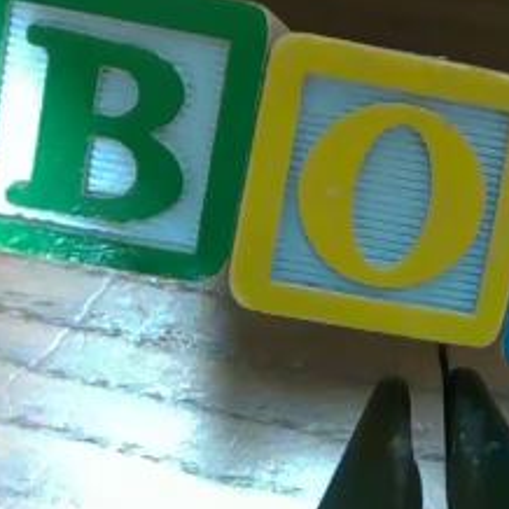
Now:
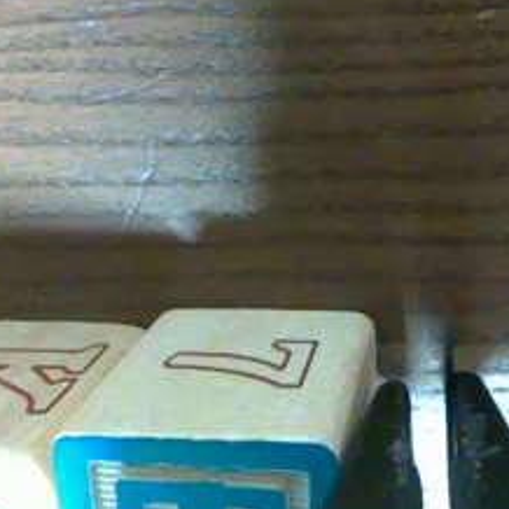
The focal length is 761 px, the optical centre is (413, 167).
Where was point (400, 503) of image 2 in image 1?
on the gripper
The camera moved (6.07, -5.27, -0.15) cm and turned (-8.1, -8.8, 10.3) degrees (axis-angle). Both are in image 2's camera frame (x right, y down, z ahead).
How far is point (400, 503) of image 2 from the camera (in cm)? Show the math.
Match in image 1: it moves with the camera, so can't triangulate
Depth by eye ≈ 6.6 cm
